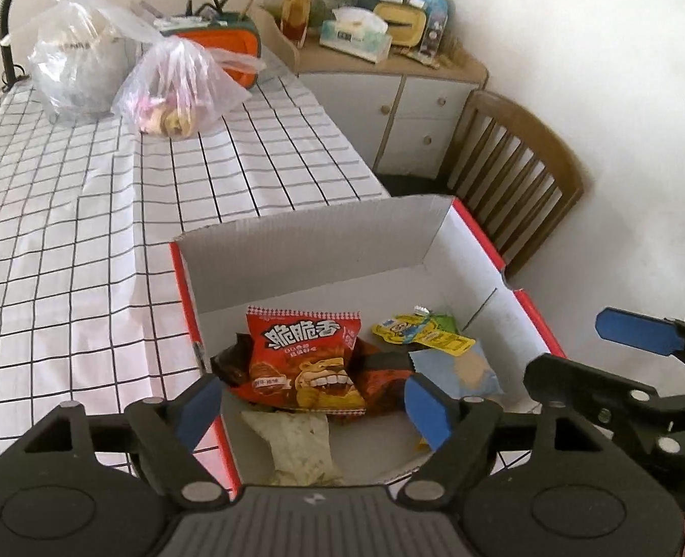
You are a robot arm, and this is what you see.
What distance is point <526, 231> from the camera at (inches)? Approx. 36.2 inches
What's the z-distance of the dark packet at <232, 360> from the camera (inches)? Approx. 11.4 inches
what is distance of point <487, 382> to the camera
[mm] Approx. 303 millimetres
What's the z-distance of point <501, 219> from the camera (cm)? Approx. 100.9 centimetres
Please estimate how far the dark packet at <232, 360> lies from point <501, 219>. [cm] Approx. 93.1 centimetres
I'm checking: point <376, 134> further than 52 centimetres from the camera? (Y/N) Y
